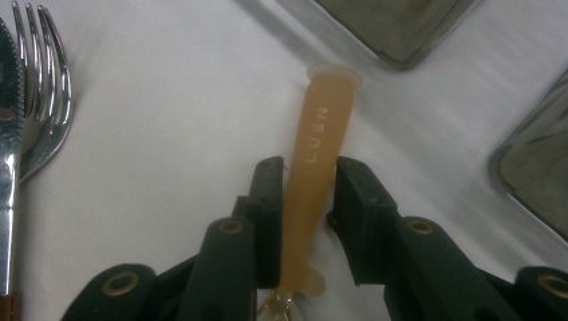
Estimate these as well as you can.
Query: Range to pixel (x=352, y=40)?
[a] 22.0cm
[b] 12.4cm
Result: b
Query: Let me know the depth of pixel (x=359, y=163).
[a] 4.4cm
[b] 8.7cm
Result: b
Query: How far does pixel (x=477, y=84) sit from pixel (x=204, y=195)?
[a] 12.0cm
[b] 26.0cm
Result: a
